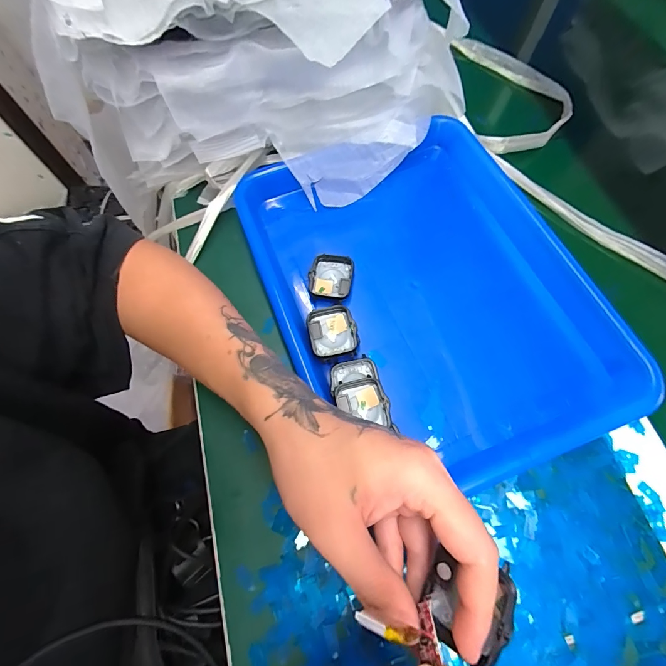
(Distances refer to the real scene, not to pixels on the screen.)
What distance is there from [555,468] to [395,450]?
174mm

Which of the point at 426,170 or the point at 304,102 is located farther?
the point at 426,170

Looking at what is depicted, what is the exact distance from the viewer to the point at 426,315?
328 millimetres

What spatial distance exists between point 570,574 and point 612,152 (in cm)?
240.0

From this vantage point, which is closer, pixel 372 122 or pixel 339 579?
pixel 339 579

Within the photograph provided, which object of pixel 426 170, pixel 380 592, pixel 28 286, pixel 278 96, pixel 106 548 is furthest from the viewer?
pixel 426 170

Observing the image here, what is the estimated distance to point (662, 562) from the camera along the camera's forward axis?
0.24m

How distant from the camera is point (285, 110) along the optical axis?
328 millimetres

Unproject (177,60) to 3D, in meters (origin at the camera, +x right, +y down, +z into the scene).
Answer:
(-0.122, -0.214, 0.278)

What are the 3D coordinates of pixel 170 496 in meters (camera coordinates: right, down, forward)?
(-0.187, 0.188, 0.408)

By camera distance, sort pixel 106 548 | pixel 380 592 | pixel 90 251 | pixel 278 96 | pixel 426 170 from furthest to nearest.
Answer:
pixel 426 170, pixel 278 96, pixel 106 548, pixel 90 251, pixel 380 592

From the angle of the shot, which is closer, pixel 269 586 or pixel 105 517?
pixel 269 586

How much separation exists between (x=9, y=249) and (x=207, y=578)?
1.074 feet

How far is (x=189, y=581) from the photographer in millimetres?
344

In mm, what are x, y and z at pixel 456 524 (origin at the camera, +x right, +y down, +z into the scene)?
(53, 82, 152)

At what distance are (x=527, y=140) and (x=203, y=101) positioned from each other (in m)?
0.32

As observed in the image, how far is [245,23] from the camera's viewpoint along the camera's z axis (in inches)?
10.47

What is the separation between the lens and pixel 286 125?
342 millimetres

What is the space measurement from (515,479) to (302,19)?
0.38m

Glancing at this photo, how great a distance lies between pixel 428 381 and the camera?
0.30m

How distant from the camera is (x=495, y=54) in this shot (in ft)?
1.44

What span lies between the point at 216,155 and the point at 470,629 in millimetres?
387

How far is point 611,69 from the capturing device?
62.1cm
